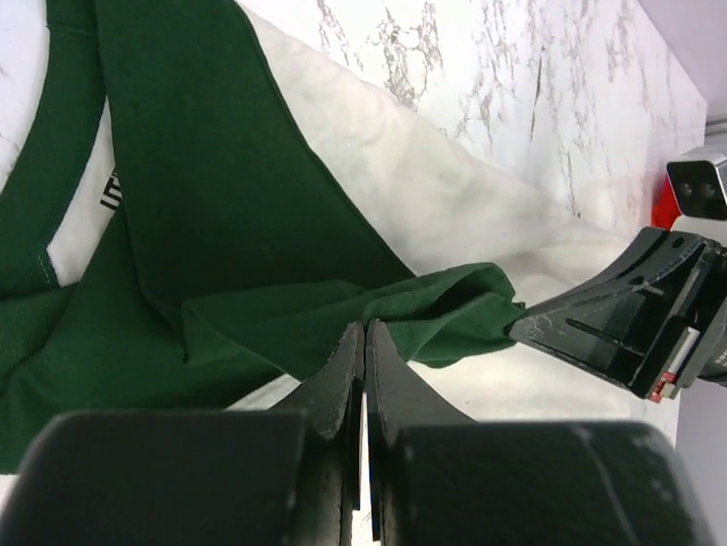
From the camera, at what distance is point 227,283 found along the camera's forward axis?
235 millimetres

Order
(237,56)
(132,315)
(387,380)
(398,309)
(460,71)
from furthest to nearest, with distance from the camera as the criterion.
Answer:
1. (460,71)
2. (237,56)
3. (132,315)
4. (398,309)
5. (387,380)

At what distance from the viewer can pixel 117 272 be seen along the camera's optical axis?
0.672 feet

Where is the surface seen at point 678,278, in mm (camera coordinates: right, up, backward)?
(183, -2, -262)

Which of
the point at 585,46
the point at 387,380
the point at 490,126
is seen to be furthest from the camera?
the point at 585,46

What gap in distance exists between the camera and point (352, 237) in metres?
0.289

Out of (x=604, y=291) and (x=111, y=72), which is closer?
(x=111, y=72)

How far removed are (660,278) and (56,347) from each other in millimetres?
314

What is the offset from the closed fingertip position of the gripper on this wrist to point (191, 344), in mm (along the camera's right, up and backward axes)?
(-86, -15, -69)

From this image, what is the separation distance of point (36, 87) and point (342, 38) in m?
0.177

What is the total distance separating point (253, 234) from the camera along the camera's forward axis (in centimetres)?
24.4

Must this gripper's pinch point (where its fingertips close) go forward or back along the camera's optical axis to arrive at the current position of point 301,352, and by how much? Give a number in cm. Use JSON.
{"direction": "forward", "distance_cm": 2.8}

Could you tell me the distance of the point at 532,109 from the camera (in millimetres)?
430

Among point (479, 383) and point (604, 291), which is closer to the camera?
point (604, 291)

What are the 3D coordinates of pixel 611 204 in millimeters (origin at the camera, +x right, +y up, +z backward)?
(298, 87, -545)

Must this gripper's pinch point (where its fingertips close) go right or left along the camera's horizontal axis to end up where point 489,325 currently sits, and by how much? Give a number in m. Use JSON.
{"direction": "right", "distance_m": 0.072}

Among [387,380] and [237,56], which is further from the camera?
[237,56]

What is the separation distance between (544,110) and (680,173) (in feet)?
0.610

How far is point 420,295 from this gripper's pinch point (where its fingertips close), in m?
0.047

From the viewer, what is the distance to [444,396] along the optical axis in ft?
1.181

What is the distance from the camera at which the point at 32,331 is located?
183 millimetres

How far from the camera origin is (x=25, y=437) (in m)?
0.185

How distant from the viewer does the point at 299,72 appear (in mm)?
252

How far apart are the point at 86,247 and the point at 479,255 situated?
0.288 m

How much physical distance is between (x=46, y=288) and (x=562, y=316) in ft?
0.898

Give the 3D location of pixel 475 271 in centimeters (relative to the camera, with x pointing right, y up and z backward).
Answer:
(5.0, 0.2, -21.2)

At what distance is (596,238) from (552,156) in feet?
0.356
